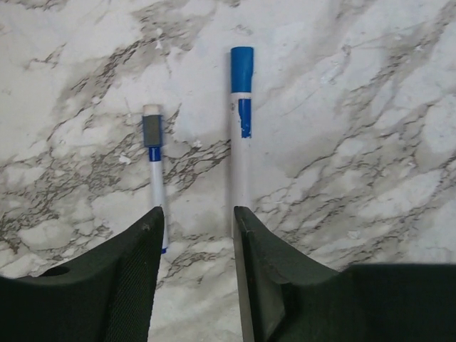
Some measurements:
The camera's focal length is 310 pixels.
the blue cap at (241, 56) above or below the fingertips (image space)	above
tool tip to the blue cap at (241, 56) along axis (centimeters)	12
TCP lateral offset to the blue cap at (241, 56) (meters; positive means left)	-0.03
